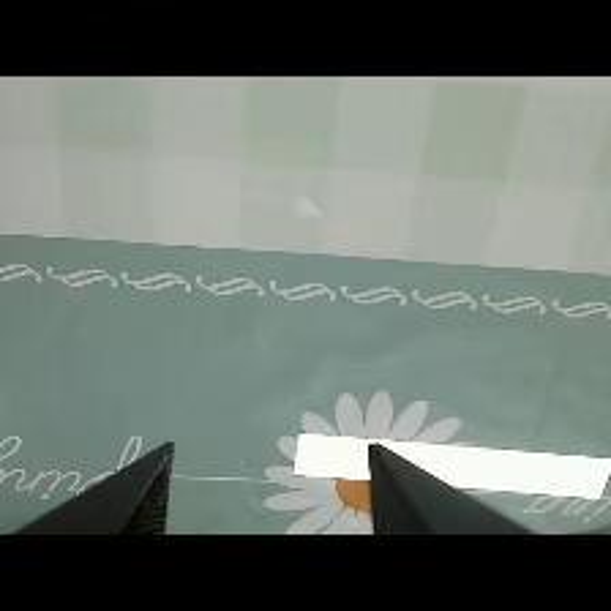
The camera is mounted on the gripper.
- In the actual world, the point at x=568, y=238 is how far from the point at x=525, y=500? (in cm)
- 16 cm.
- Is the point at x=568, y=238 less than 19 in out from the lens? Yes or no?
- Yes.
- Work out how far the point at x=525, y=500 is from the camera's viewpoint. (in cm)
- 37 cm.
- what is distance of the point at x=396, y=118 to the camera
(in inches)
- 11 in.
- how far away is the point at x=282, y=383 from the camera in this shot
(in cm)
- 33 cm.
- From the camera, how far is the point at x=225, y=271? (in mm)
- 307 mm.
